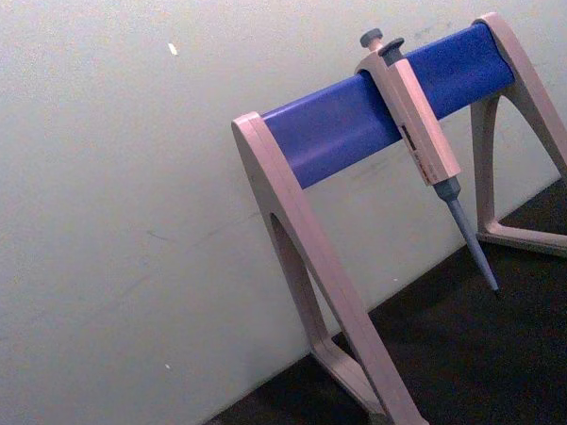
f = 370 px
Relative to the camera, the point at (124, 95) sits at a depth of 34.4 cm.
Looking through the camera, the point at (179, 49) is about 35.5 cm away.
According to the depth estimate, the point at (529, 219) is 43.0 cm from the camera.
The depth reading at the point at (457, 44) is 24.1 cm.
